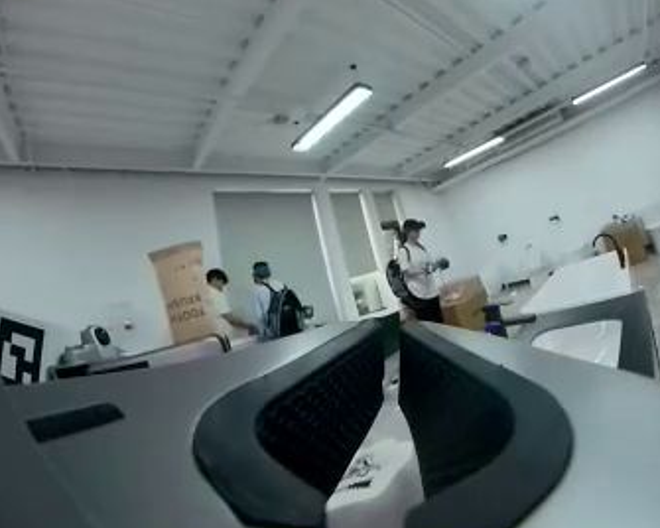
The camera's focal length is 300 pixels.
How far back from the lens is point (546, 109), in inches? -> 128.5 in
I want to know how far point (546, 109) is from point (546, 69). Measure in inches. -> 35.8 in
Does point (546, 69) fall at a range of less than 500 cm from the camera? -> Yes
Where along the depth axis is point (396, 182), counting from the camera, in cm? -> 491.0 cm
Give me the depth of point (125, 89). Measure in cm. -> 204.5 cm
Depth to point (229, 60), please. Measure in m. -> 1.967 m
